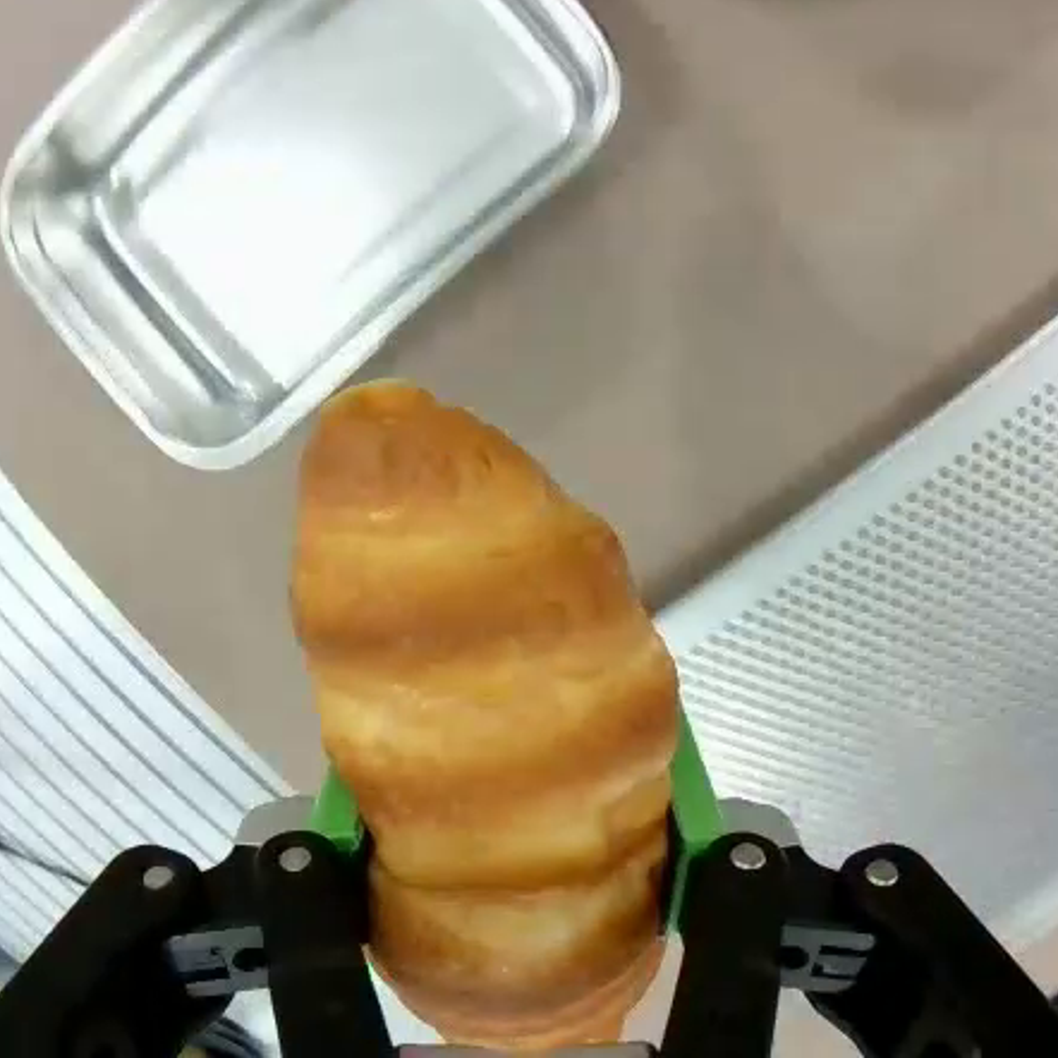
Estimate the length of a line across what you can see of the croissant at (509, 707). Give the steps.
True size ≈ 4.6 cm
Opposite edges: (328, 749), (674, 669)
Size in the image = √((674 - 328)² + (749 - 669)²) = 355 px
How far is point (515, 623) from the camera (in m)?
0.101
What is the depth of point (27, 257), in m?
0.243
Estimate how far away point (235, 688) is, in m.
0.356
